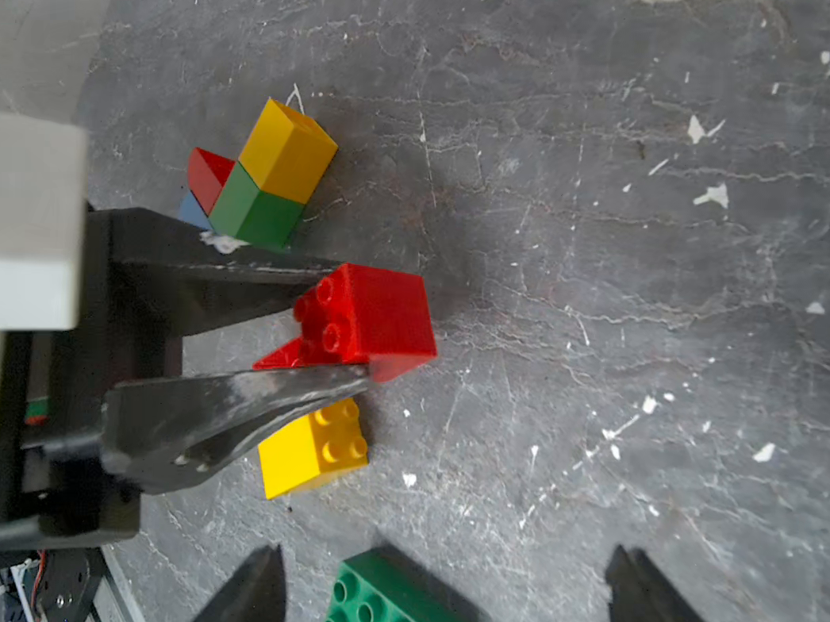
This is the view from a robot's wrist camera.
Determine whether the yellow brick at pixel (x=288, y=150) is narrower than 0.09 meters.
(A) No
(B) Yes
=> (B)
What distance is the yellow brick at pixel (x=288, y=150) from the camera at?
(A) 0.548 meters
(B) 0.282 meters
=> (B)
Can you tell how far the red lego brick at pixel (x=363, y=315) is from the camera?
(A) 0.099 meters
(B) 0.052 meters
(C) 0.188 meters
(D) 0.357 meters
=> (C)
